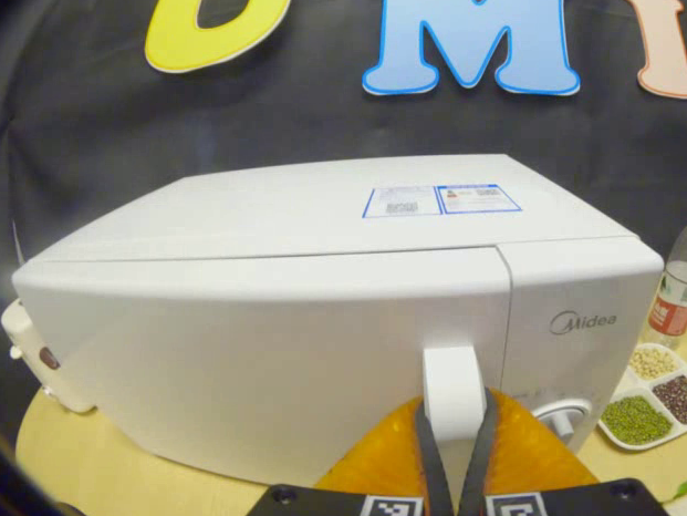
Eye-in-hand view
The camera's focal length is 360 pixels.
Query: How far off is the spot at pixel (x=636, y=203) from whoever took this picture?
Result: 46.2 cm or so.
Query: Tell me how far into the scene the spot at pixel (x=513, y=341) sits, measured from the camera.
Result: Looks like 12.9 cm.
Query: Length of the straight line joining the spot at pixel (x=513, y=341) and the spot at pixel (x=318, y=209)?
Result: Around 13.8 cm, point to point.
Query: What's the distance from my viewpoint to the spot at pixel (x=468, y=383)?
Result: Approximately 12.0 cm.
